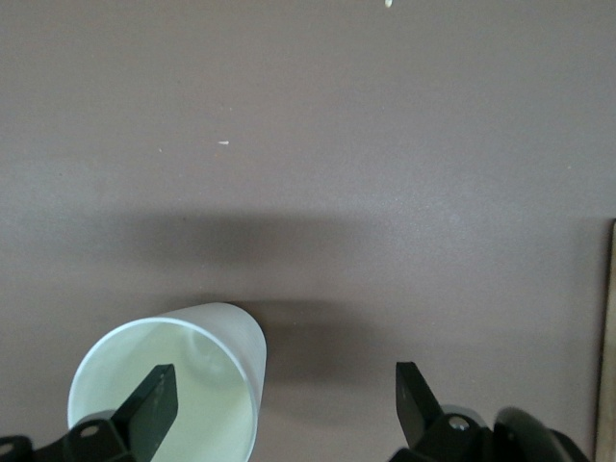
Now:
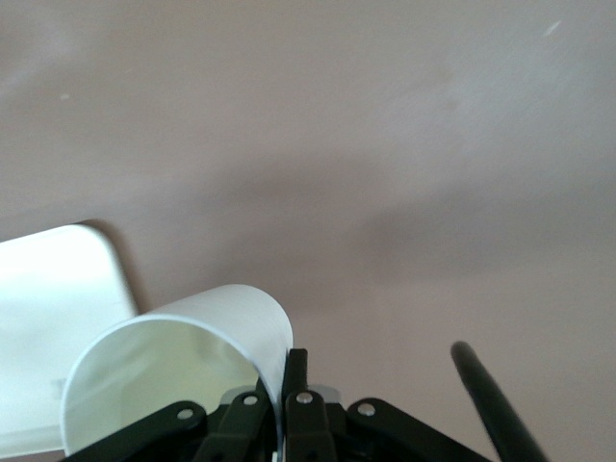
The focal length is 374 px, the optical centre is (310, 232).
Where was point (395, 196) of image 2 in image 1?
[1, 272]
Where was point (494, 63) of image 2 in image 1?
[149, 158]
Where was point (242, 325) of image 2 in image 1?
moved
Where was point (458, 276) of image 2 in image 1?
[46, 399]
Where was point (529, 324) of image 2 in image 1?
out of view
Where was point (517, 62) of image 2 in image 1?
[173, 166]
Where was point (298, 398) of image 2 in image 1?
on the gripper
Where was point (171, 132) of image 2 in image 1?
out of view
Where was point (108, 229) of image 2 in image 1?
out of view
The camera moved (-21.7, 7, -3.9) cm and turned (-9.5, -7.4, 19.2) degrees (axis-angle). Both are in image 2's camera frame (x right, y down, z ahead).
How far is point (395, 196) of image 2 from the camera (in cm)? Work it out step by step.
In image 1: (1, 272)
Lens distortion: small
Corrected for the turn = (1, 272) rotated by (9.5, 7.4, -19.2) degrees = (97, 291)
Disparity in x = 97 - 395 = -298 px
Pixels from centre = 97 - 310 = -213 px
Depth = (focal length * move right - pixels from centre * move ahead) / disparity = (374 * (-21.7) - (-213) * (-3.9)) / (-298) = (-8115.8 - 830.7) / (-298) = -8946.5 / (-298) = 30.0 cm
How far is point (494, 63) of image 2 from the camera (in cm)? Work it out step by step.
In image 1: (149, 158)
Lens distortion: small
Corrected for the turn = (149, 158) rotated by (9.5, 7.4, -19.2) degrees = (173, 147)
Disparity in x = 173 - 494 = -321 px
Pixels from centre = 173 - 310 = -137 px
Depth = (focal length * move right - pixels from centre * move ahead) / disparity = (374 * (-21.7) - (-137) * (-3.9)) / (-321) = (-8115.8 - 534.3) / (-321) = -8650.1 / (-321) = 26.9 cm
